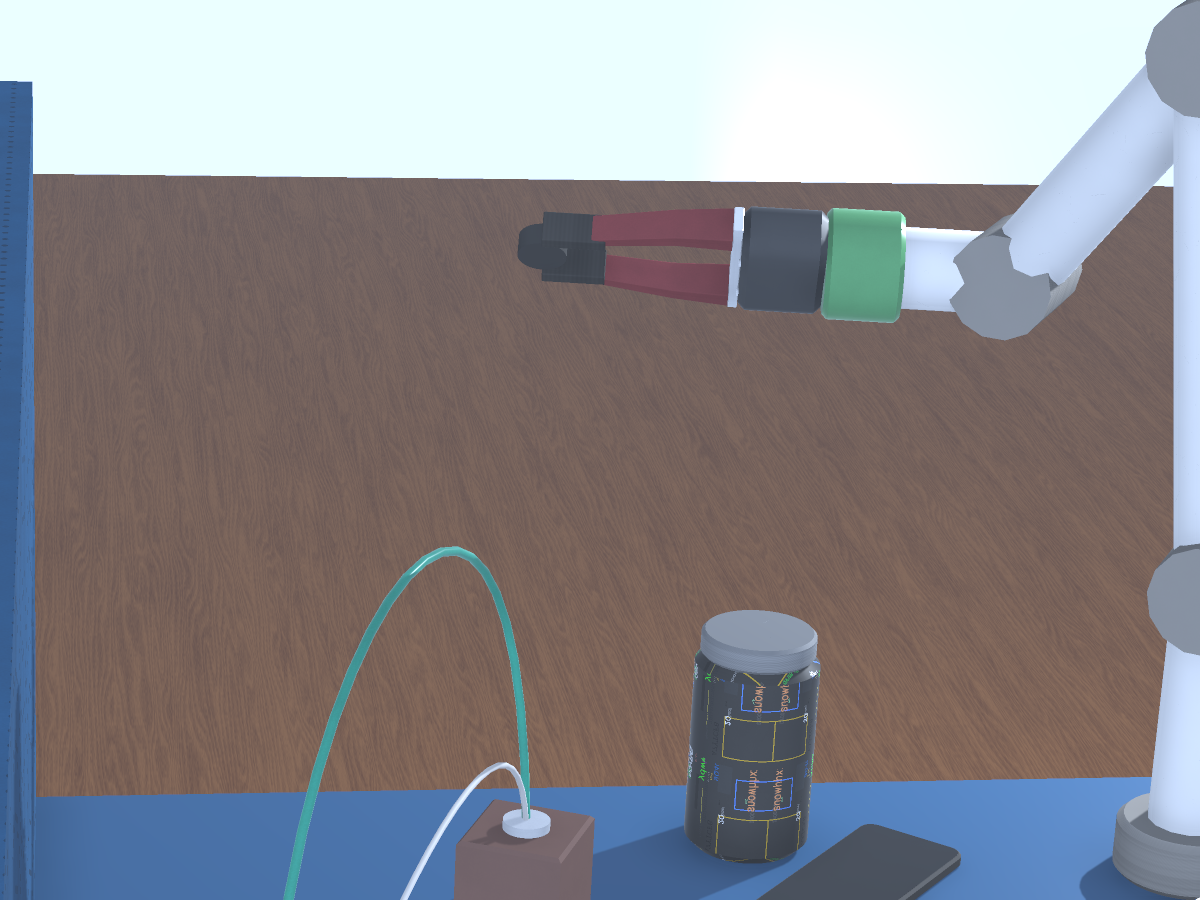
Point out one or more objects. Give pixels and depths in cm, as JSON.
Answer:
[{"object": "jar", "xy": [752, 736], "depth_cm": 196.0}]

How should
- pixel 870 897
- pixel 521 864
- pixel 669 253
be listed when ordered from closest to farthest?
pixel 521 864 → pixel 870 897 → pixel 669 253

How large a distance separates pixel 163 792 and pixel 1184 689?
6.511ft

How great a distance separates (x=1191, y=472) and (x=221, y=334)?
3.61 meters

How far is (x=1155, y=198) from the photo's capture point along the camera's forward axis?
21.499 ft

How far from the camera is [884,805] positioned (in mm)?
2081

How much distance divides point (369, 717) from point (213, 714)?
184 mm

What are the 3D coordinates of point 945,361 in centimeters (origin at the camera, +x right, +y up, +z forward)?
(56.2, 14.4, 545.0)

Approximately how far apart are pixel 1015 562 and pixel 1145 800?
8.415 feet

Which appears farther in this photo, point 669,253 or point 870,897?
point 669,253

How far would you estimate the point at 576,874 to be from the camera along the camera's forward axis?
172.9 centimetres

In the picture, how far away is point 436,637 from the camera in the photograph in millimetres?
4215

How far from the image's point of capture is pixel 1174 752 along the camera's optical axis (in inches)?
77.49

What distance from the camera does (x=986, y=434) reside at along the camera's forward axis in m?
5.10

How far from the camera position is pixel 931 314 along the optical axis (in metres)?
5.71

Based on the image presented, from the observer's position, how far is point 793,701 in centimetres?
195.9

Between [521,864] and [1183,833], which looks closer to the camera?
[521,864]

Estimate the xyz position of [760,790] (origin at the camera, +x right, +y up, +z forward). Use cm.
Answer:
(9.4, -20.0, 197.1)
